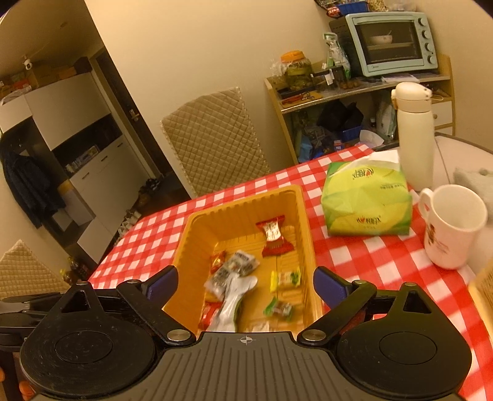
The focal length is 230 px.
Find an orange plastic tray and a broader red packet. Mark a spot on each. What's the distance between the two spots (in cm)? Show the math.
Orange plastic tray: pixel (228, 227), depth ≈ 42.5 cm
Broader red packet: pixel (276, 245), depth ≈ 35.8 cm
Gap across the image ≈ 8.2 cm
Depth gap = 42.5 - 35.8 = 6.7 cm
Distance = √(gap across the image² + depth gap²) = √(8.2² + 6.7²) = 10.6 cm
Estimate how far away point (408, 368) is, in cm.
3.7
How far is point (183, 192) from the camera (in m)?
2.403
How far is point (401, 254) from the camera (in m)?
0.261
